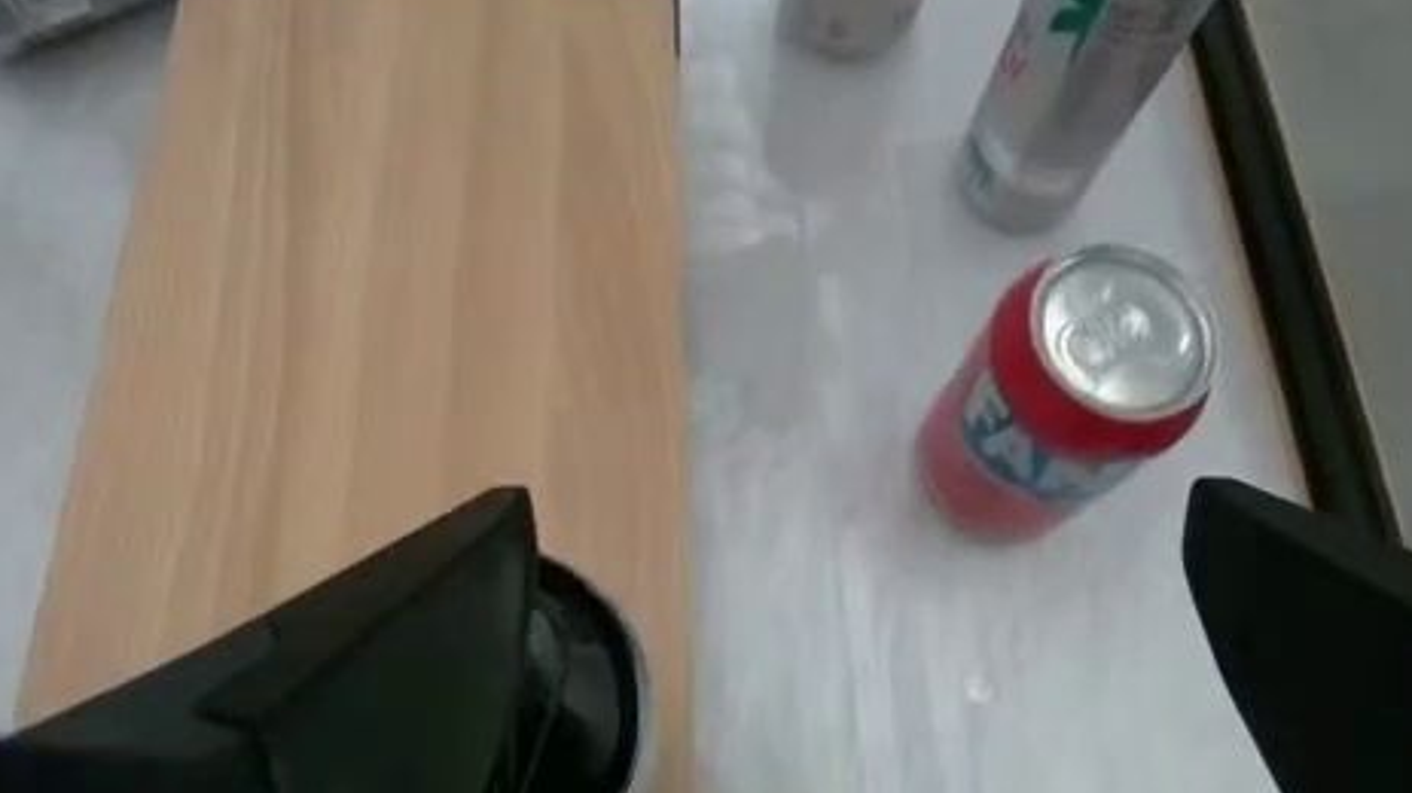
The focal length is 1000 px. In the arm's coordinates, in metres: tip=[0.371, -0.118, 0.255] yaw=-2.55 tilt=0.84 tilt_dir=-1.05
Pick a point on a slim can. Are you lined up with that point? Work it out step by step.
Slim can: at (1105, 28)
Spot straight below the gripper: (739, 780)
Error right in the image: about 0.108 m
Error up in the image: about 0.216 m
Image right, in the arm's axes = (cos(yaw), sin(yaw)) = (cos(-2.55), sin(-2.55)) = (-0.830, -0.558)
Image up, in the arm's axes = (-sin(yaw), cos(yaw)) = (0.558, -0.830)
Move = error right * image right + error up * image up = 0.108 * (-0.830, -0.558) + 0.216 * (0.558, -0.830) = (0.031, -0.240) m
New position = tip + move = (0.371, -0.118) + (0.031, -0.240) = (0.402, -0.358) m
Distance to move = sqrt(0.031^2 + (-0.240)^2) = 0.242 m
Lined up (within 0.02 m)? 0.242 >= 0.02, so no
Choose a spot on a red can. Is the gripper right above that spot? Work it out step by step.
Red can: at (1075, 394)
Spot straight below the gripper: (739, 780)
Error right in the image: about 0.083 m
Error up in the image: about 0.088 m
Image right, in the arm's axes = (cos(yaw), sin(yaw)) = (cos(-2.55), sin(-2.55)) = (-0.830, -0.558)
Image up, in the arm's axes = (-sin(yaw), cos(yaw)) = (0.558, -0.830)
Move = error right * image right + error up * image up = 0.083 * (-0.830, -0.558) + 0.088 * (0.558, -0.830) = (-0.020, -0.119) m
New position = tip + move = (0.371, -0.118) + (-0.020, -0.119) = (0.351, -0.237) m
Distance to move = sqrt((-0.020)^2 + (-0.119)^2) = 0.121 m
Lined up (within 0.02 m)? 0.121 >= 0.02, so no
